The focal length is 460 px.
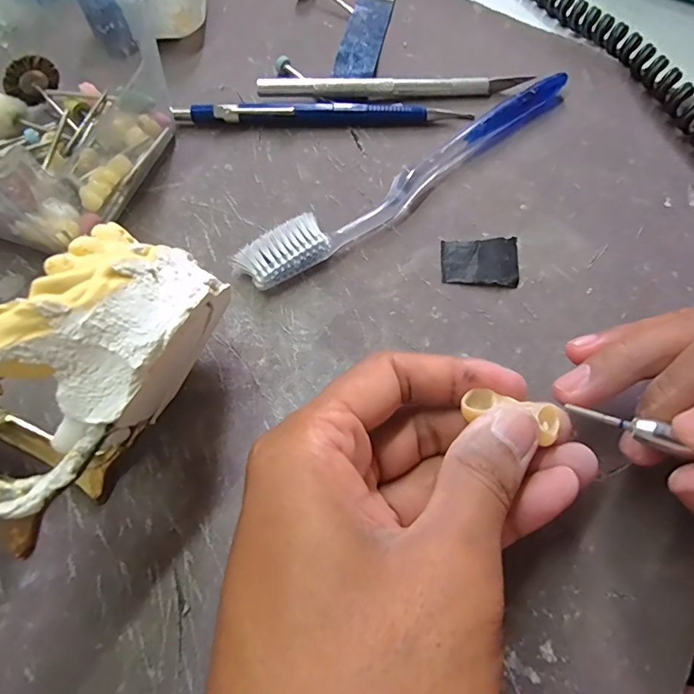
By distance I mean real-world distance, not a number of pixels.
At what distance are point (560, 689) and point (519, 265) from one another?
14.7 centimetres

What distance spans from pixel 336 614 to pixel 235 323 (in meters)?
0.119

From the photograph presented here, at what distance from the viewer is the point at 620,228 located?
20.6cm

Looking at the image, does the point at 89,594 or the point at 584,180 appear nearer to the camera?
the point at 89,594

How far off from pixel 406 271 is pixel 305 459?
0.349ft

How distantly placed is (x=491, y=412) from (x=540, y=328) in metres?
0.068

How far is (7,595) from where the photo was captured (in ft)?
0.480

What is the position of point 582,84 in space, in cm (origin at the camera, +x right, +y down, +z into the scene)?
(12.3, -13.7, 23.5)

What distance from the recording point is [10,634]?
0.143 m

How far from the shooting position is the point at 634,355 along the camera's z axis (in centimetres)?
14.0

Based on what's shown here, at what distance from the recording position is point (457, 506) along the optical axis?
0.357 feet

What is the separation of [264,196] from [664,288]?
0.581 feet

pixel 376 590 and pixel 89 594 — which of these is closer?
pixel 376 590

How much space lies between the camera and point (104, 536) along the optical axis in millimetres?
153

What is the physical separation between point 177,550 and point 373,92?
214 mm

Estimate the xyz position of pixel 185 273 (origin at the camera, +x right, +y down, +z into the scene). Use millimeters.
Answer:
(-45, -21, 129)

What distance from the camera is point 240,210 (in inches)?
7.96

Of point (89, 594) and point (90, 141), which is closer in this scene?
point (89, 594)

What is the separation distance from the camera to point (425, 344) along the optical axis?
0.596 ft

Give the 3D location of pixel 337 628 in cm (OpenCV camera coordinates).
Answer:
(-0.2, 5.0, 8.6)

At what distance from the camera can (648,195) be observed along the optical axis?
212 millimetres

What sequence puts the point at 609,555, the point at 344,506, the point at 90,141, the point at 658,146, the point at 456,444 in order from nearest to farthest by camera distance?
the point at 344,506 < the point at 456,444 < the point at 609,555 < the point at 90,141 < the point at 658,146

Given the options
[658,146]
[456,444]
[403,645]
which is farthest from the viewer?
[658,146]
